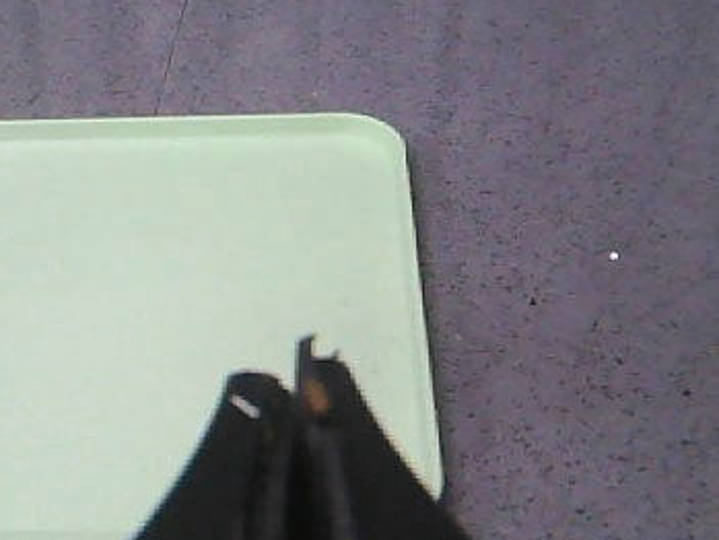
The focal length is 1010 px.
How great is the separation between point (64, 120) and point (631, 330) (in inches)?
12.56

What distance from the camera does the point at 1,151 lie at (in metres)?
0.521

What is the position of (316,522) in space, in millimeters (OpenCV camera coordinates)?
(-4, 22, 91)

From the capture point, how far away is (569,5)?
2.127ft

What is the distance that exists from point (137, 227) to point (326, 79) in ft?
0.553

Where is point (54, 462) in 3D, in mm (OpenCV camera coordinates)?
(-112, 70, 374)

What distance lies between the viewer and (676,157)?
521 mm

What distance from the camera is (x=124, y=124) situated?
1.738 feet

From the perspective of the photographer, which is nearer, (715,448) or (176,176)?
(715,448)

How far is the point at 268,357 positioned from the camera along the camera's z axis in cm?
41.4

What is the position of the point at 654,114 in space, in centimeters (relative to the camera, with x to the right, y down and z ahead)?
(15.6, -8.3, 55.1)

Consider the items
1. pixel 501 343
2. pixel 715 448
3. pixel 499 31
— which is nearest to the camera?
pixel 715 448

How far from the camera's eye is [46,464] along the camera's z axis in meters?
0.373

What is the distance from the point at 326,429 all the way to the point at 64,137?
46.7cm

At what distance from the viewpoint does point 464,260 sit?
463 mm

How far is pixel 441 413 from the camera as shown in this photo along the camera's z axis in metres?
0.398

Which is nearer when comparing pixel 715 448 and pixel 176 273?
pixel 715 448

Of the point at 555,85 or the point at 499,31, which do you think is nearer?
the point at 555,85

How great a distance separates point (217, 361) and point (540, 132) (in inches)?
8.91

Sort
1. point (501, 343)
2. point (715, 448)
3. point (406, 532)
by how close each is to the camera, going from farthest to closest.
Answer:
1. point (501, 343)
2. point (715, 448)
3. point (406, 532)

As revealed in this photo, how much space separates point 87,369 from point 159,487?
66 millimetres

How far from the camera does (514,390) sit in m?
0.406

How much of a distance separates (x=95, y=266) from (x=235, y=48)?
0.218 m
